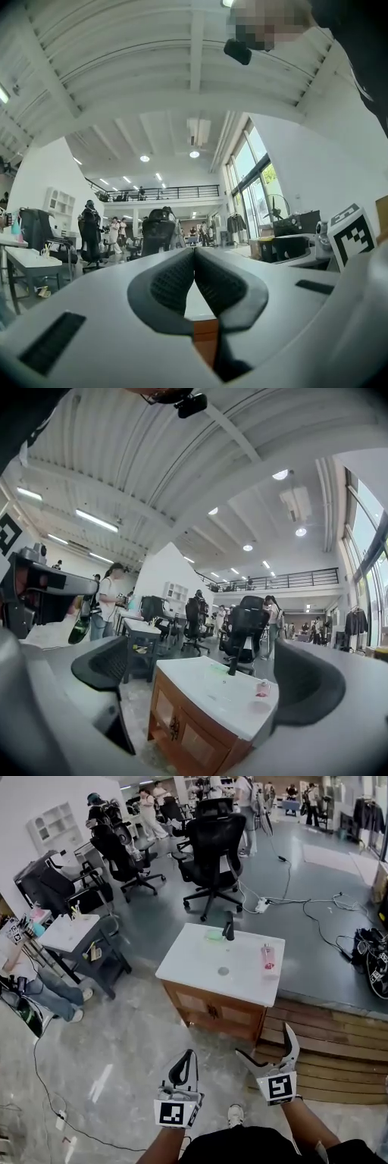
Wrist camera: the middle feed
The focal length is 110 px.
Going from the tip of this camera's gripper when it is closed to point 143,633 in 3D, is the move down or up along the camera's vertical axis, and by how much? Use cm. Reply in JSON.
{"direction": "down", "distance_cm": 63.1}

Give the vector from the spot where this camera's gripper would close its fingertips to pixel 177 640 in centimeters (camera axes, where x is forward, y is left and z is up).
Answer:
(291.8, 46.3, -161.8)

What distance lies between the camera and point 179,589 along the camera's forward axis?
16.656ft

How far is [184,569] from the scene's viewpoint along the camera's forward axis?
548.7 cm

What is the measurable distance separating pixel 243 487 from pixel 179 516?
4.815ft

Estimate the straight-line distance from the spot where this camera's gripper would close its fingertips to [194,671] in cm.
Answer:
70.8

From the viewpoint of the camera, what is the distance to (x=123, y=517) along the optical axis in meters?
2.502

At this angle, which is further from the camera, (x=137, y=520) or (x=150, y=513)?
(x=137, y=520)

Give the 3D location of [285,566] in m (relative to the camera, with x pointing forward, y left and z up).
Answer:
(5.700, -5.430, 0.949)

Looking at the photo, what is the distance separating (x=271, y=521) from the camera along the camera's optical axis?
500.6 cm

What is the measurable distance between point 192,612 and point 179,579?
9.350ft

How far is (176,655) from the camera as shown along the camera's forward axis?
195.4cm

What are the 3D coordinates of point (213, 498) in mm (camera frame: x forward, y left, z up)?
(1581, -304, 1341)

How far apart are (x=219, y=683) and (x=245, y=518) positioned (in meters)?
6.860

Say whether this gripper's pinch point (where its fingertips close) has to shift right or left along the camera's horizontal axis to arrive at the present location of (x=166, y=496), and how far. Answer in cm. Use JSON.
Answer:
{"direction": "left", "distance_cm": 52.7}

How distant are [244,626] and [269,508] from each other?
5.856m

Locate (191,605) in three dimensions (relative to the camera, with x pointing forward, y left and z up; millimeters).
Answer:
(2583, 61, -549)

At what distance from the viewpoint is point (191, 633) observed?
2360mm

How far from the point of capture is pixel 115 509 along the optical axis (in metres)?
2.231

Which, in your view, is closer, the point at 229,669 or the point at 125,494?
the point at 229,669

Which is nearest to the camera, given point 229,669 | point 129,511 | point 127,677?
point 229,669

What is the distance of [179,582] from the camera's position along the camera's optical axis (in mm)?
5191

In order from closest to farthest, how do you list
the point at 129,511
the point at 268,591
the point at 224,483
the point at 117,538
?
the point at 224,483 < the point at 129,511 < the point at 117,538 < the point at 268,591

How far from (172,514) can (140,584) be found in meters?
2.328

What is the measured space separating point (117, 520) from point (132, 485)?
2.877ft

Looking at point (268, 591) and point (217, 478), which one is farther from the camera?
point (268, 591)

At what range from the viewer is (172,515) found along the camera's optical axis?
91.56 inches
